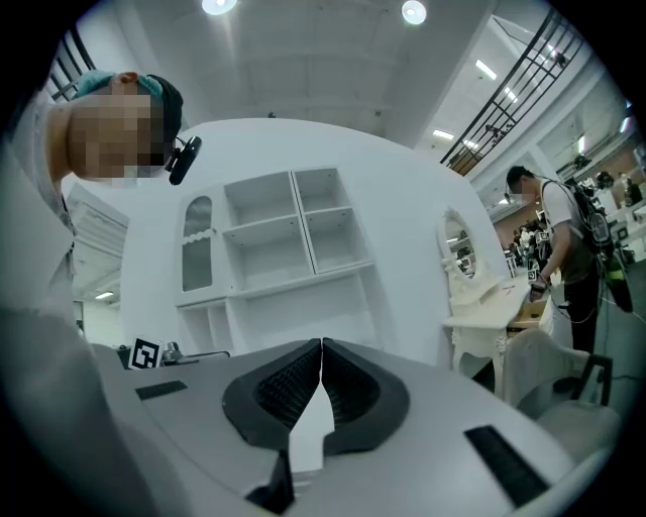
Between pixel (334, 193) and pixel (416, 169), the greater distance from the camera belongs to pixel (416, 169).
From the lens, pixel (224, 174) is about 101.7cm away.
Looking through the camera, pixel (198, 283) is about 58.0cm away.
Seen from the camera, pixel (238, 230) lies at a depth of 69.4cm.
In this image, the depth of pixel (438, 333) is roughly 85.5cm.
Pixel (190, 184) sits 96.8cm from the camera.
Measured in 3D, the distance from pixel (416, 169) to pixel (190, 184) is 210.9cm.
